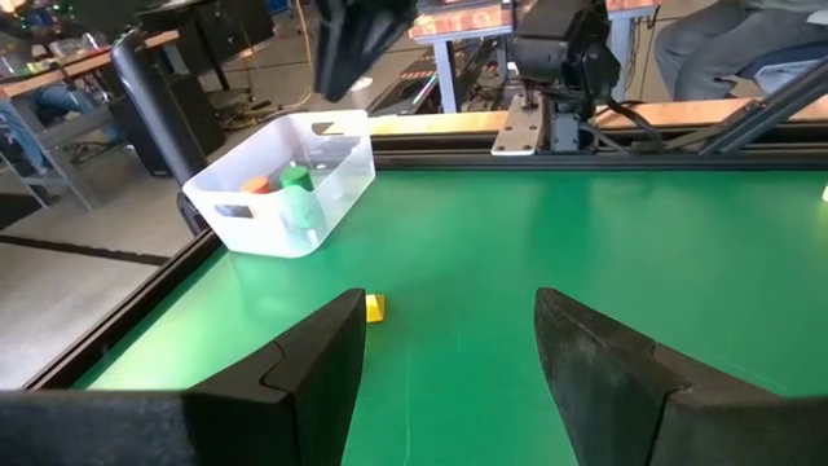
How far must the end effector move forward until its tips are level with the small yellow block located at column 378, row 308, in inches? 7.4 in.
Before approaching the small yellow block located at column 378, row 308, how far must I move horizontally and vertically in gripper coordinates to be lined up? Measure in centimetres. Left: 4.0 cm, then down: 10.7 cm.
